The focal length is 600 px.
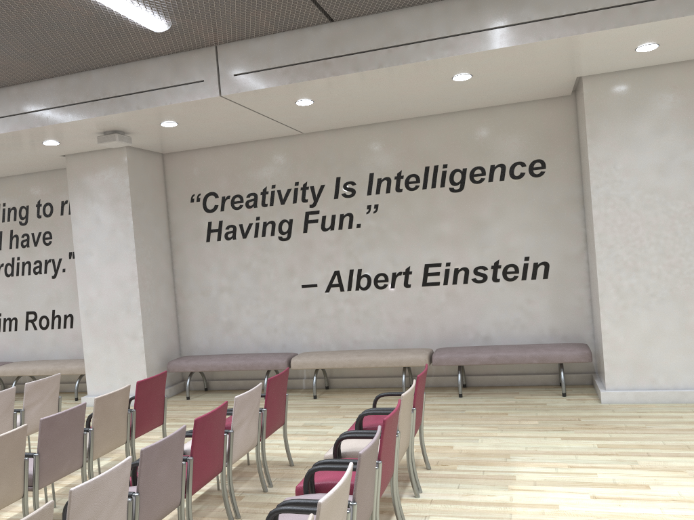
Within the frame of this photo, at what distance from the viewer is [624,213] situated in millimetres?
6357

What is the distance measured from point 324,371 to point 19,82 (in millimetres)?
4988

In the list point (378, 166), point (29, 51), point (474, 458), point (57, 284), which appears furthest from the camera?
point (57, 284)

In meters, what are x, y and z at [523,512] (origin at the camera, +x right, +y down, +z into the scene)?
(1.20, 1.72, 4.09)

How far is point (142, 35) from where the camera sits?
217 inches

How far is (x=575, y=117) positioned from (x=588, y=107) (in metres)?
0.85

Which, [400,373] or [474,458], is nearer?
[474,458]

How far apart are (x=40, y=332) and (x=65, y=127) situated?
14.3 feet

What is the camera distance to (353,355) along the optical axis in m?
7.62

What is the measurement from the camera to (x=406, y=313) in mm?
7938

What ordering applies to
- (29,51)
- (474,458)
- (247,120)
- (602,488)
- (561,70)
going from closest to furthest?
(602,488) → (474,458) → (29,51) → (561,70) → (247,120)

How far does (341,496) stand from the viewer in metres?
2.61

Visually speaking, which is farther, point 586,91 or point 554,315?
point 554,315

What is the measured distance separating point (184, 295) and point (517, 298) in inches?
186

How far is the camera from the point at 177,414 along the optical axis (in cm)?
749

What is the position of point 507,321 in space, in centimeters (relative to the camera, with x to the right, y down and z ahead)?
(202, 77, 757)

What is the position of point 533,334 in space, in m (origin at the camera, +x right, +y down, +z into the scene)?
(2.32, 0.93, 7.49)

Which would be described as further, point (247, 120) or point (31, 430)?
point (247, 120)

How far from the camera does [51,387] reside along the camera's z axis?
5.90 meters

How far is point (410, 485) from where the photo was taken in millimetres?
4712

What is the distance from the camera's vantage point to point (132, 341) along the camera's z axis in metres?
8.17

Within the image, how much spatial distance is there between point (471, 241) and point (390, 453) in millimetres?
4437

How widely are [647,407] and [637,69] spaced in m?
3.51
